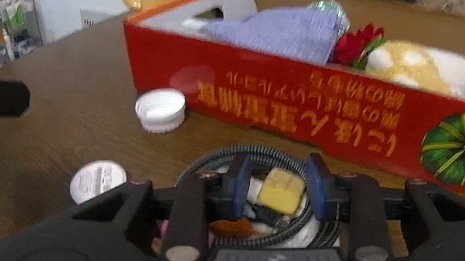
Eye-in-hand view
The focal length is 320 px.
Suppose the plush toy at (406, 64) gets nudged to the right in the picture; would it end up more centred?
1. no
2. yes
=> 1
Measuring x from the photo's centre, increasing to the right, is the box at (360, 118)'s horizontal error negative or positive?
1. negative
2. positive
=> 2
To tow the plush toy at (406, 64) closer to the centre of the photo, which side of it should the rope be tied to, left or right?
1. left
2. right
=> 1
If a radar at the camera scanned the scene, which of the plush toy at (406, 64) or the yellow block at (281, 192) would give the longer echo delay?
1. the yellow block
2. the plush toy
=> 2
